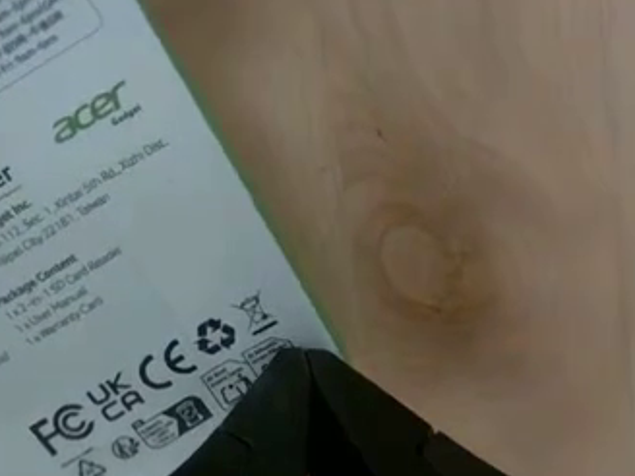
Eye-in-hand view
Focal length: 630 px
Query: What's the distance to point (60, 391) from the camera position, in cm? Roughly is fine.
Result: 9 centimeters.
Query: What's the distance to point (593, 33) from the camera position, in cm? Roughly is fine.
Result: 11 centimeters.
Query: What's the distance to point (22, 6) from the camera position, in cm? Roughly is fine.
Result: 8 centimeters.
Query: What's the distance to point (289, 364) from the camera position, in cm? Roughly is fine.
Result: 10 centimeters.
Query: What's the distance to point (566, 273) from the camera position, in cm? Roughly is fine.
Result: 11 centimeters.
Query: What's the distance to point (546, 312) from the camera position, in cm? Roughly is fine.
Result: 11 centimeters.
